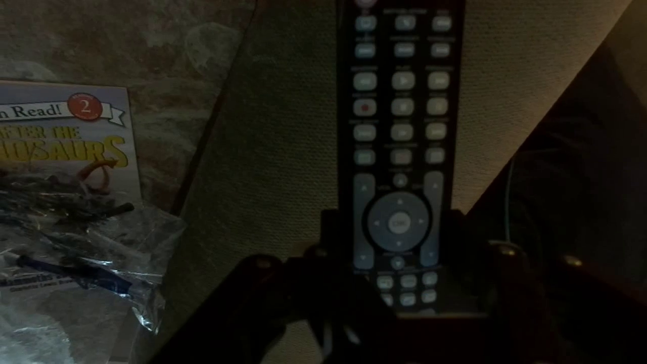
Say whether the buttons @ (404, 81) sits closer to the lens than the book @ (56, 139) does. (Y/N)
Y

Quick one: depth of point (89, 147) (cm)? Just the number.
34.6

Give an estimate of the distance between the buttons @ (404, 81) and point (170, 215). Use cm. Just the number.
27.0

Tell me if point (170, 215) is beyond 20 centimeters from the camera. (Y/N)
Y

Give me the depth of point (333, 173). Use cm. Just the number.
26.7

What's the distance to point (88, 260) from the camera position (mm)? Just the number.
337

